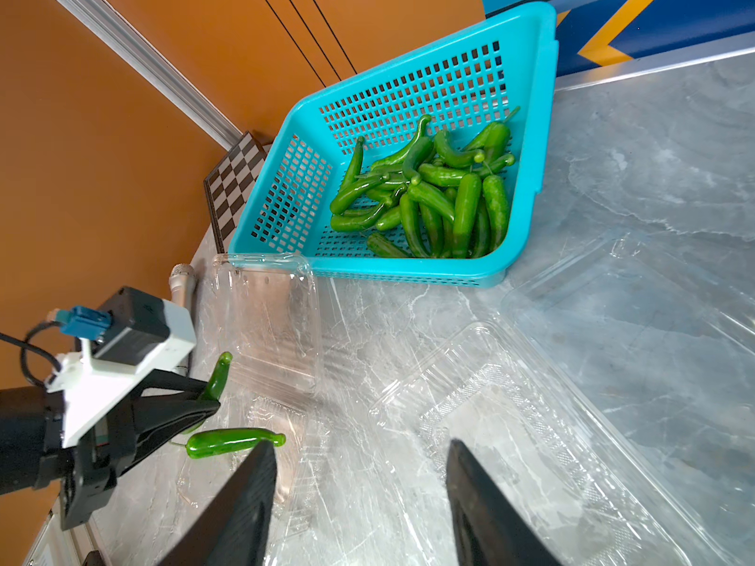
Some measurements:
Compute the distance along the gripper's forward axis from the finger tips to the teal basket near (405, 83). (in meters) ~0.388 m.
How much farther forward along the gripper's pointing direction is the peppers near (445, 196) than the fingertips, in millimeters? ~275 mm.
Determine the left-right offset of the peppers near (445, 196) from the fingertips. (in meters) Right 0.089 m.
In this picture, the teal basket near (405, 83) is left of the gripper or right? Right.
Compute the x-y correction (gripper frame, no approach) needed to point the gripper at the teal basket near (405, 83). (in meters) Right 0.054 m, up 0.112 m.
